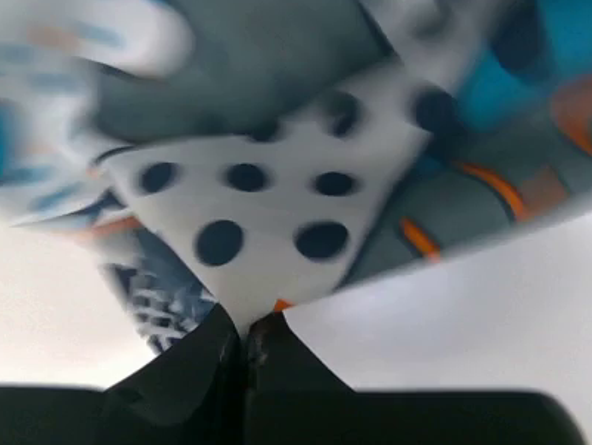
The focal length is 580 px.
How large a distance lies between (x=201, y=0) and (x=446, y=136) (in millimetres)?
79

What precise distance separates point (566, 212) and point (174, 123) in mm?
123

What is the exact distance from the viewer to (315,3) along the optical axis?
0.160m

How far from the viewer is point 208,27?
162mm

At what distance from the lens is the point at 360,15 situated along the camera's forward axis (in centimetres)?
16.1

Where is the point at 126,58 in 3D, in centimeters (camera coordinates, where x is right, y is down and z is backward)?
(-4.9, -4.8, -16.6)

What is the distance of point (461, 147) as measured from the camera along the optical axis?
6.66 inches

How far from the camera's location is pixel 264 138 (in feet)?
0.560

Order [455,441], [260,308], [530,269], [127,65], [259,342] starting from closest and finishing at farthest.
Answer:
[455,441] → [259,342] → [260,308] → [127,65] → [530,269]

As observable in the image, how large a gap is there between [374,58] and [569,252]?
0.088 metres

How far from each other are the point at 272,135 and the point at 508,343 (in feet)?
0.347

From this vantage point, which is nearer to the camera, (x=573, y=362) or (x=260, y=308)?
(x=260, y=308)

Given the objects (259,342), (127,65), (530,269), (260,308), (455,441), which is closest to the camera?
(455,441)

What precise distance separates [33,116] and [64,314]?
0.223 feet

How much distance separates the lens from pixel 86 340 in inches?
7.82

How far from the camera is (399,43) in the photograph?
6.44 inches

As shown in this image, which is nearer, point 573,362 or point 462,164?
point 462,164

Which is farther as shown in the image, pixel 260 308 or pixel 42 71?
pixel 42 71

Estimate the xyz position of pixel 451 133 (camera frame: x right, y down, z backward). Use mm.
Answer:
(44, -25, -168)

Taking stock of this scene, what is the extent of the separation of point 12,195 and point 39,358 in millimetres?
60

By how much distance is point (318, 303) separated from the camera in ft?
0.635

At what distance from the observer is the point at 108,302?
0.194 m

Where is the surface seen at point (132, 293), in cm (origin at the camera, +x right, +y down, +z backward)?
(-5.5, 2.4, -19.2)
